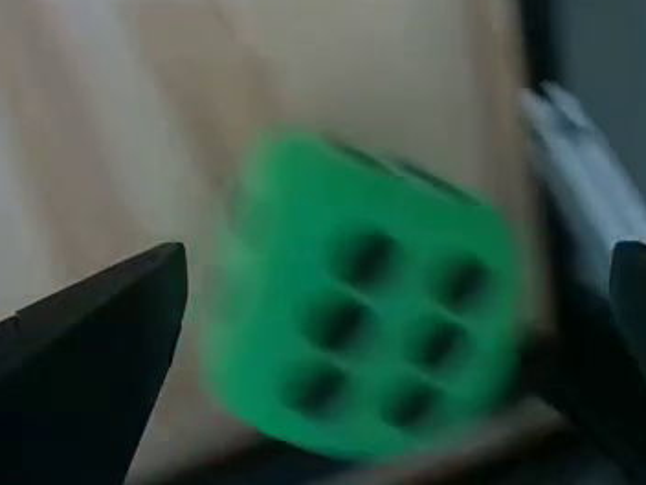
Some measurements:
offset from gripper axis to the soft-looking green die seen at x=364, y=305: Left: 7 mm and down: 34 mm
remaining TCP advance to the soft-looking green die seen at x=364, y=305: 37 mm
